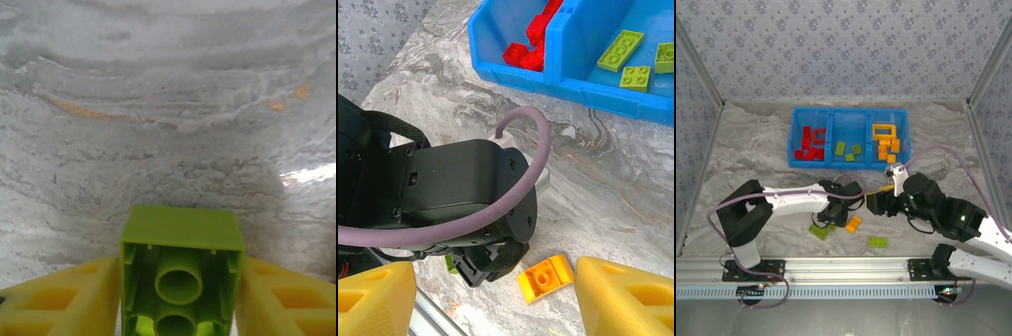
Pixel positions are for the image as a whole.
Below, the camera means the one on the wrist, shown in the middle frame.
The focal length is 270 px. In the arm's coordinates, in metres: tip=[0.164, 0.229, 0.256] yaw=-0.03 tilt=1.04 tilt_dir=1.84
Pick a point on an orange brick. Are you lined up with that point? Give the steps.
Orange brick: at (546, 276)
Spot straight below the gripper: (598, 307)
Error right in the image ~ -0.044 m
Error up in the image ~ 0.031 m
Image right, in the arm's axes = (cos(yaw), sin(yaw)) = (cos(-0.03), sin(-0.03)) = (1.000, -0.030)
Image up, in the arm's axes = (-sin(yaw), cos(yaw)) = (0.030, 1.000)
Move = error right * image right + error up * image up = -0.044 * (1.000, -0.030) + 0.031 * (0.030, 1.000) = (-0.043, 0.032) m
Target = tip + move = (0.164, 0.229) + (-0.043, 0.032) = (0.121, 0.261) m
Distance to move = sqrt((-0.043)**2 + 0.032**2) = 0.054 m
Lined up (within 0.02 m)? 0.054 >= 0.02, so no
